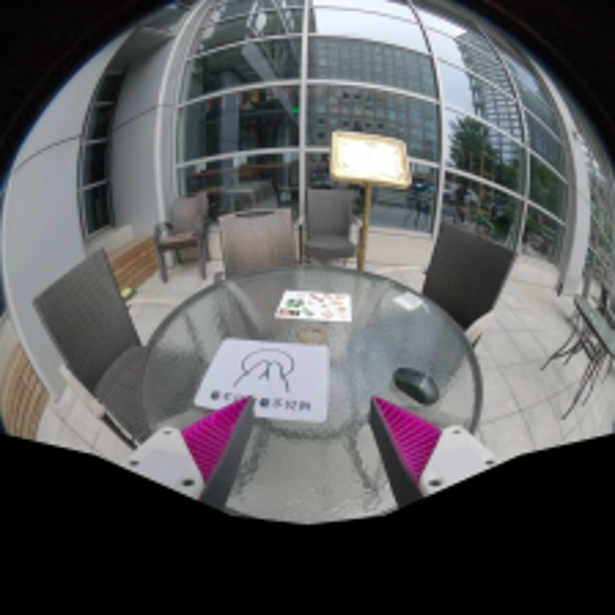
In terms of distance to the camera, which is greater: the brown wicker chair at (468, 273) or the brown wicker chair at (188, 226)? brown wicker chair at (188, 226)
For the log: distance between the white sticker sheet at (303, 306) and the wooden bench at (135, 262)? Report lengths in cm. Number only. 284.4
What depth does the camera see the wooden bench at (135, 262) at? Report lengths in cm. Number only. 245.4
